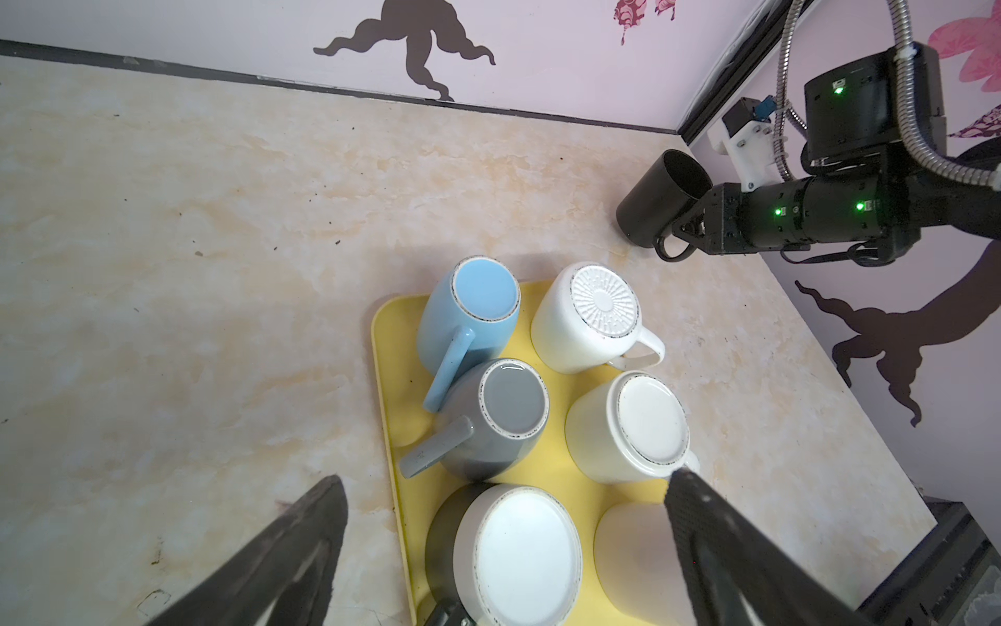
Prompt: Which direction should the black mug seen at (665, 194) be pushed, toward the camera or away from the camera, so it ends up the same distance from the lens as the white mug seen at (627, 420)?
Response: toward the camera

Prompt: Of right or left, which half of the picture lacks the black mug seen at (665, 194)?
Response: left

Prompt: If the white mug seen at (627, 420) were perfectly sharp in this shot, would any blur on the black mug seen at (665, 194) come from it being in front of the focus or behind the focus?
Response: behind the focus

